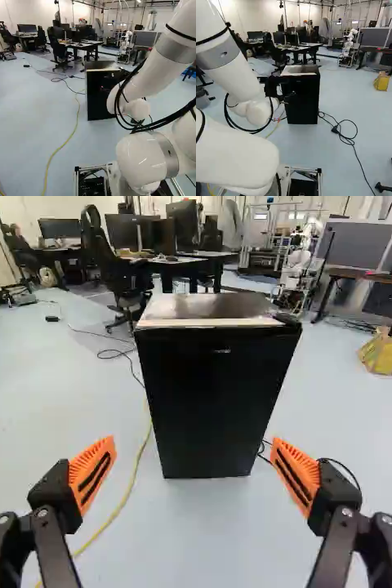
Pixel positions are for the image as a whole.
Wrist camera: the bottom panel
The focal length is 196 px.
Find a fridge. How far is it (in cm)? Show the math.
Position in the image: (218, 400)
Endpoints: (144, 388), (284, 380)
Size in pixels = √((284 - 144)² + (388 - 380)²) = 140 px
Actual size ≈ 45.6 cm
Distance = focal length · actual size / size in pixels = 196 · 45.6 / 140 = 63.8 cm
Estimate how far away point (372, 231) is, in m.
2.249
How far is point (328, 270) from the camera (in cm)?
253.8
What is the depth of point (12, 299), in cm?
373.4
